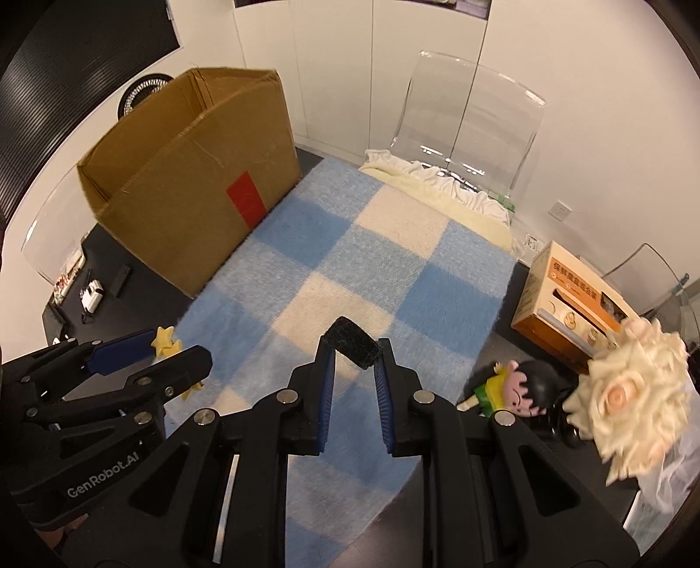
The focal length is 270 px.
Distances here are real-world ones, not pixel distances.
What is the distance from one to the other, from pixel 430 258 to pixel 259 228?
0.271 metres

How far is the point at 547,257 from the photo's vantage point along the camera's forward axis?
0.318 meters

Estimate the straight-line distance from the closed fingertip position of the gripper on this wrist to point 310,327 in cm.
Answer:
22.8

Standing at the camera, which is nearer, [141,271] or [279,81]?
[279,81]

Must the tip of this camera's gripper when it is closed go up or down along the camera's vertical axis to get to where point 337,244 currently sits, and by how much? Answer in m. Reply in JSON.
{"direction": "up", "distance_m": 0.087}

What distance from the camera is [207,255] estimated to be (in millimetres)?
355

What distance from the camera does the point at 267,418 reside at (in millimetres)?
66

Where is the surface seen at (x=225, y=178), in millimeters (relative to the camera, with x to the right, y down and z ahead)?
(-161, -131, 309)

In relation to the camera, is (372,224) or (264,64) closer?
(372,224)

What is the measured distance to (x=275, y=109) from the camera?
1.008 ft

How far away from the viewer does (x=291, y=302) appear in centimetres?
36.5

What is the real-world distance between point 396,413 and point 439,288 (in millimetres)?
317

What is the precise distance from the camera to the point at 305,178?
45.6 centimetres

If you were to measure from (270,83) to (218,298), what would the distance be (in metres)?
0.311

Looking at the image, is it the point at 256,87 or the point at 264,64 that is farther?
the point at 264,64

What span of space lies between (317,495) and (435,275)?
1.126 feet

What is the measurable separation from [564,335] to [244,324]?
0.440m

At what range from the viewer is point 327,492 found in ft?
0.850

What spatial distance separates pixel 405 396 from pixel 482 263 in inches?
14.17

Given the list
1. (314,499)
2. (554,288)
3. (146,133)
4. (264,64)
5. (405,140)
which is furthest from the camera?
(264,64)

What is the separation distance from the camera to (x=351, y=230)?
40.9 cm

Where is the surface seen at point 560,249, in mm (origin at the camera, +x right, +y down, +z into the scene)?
(320, -44, 318)

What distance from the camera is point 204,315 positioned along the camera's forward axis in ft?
1.175

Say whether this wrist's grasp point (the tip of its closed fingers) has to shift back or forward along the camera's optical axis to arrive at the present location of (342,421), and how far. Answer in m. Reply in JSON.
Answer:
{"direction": "forward", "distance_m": 0.170}

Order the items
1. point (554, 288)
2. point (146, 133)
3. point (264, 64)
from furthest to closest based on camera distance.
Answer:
point (264, 64) > point (146, 133) > point (554, 288)

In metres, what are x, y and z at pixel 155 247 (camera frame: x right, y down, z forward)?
(-0.236, -0.037, 0.266)

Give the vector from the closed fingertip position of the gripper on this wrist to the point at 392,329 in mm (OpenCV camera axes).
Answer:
(55, 29, 216)
